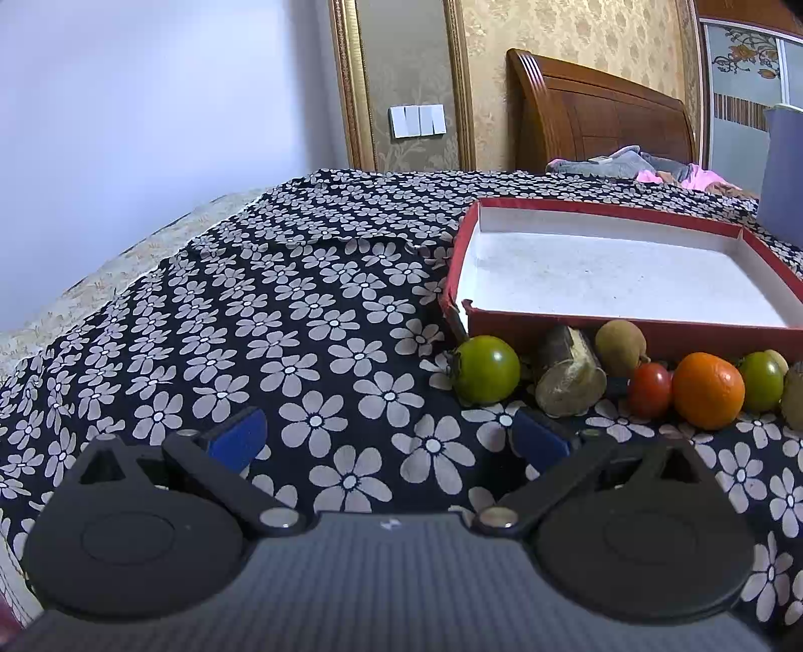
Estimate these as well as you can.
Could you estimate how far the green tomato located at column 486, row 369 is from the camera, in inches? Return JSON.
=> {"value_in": 7}
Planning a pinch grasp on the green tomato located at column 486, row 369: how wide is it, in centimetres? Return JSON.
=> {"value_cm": 3}
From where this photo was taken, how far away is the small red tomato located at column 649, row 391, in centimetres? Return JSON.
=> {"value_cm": 14}
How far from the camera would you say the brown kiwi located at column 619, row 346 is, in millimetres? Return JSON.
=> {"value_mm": 152}
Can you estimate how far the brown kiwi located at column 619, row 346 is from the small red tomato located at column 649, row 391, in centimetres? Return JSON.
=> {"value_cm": 3}
